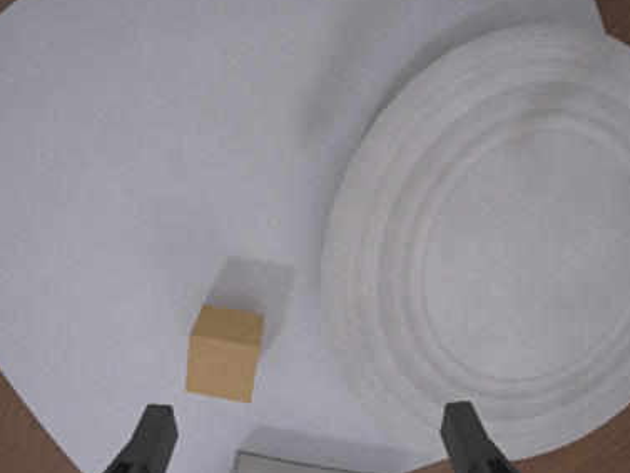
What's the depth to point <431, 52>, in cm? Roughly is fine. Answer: 20cm from the camera.
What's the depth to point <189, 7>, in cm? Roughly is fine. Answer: 19cm from the camera.
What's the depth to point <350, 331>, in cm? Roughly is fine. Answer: 21cm from the camera.
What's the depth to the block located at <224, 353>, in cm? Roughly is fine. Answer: 20cm from the camera.
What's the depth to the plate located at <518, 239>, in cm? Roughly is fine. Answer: 22cm from the camera.
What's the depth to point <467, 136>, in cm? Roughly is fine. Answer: 20cm from the camera.
